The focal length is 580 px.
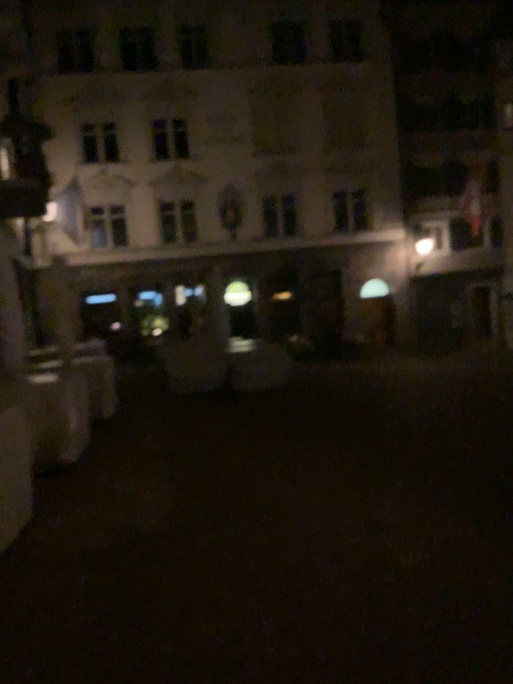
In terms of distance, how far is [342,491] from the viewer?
4906 millimetres

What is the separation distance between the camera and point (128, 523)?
4.19 meters

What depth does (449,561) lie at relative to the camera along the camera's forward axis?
3.62 metres

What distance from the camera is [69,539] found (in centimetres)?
394

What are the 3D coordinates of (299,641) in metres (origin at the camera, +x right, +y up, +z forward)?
(0.21, -1.44, 2.71)

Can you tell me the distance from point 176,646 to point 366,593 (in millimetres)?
1091

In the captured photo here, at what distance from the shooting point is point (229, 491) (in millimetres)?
4867

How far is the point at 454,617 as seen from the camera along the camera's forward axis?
2.94 meters

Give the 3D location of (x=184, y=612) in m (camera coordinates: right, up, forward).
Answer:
(-0.37, -1.43, 2.98)

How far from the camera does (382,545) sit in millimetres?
3846

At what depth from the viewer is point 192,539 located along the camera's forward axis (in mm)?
3895

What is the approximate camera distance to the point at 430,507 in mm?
4578

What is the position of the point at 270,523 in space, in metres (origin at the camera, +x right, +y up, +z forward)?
(0.10, -1.37, 4.18)

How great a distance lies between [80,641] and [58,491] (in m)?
2.38
